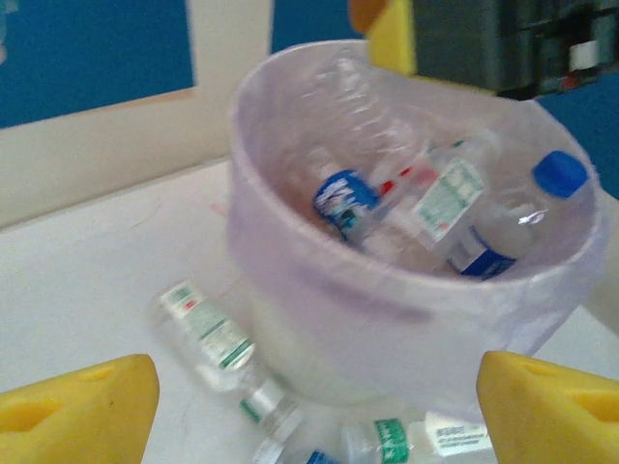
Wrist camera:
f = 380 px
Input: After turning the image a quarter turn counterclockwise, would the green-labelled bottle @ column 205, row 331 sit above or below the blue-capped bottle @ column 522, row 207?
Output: below
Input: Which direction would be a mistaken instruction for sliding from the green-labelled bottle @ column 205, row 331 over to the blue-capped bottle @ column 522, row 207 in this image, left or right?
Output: left
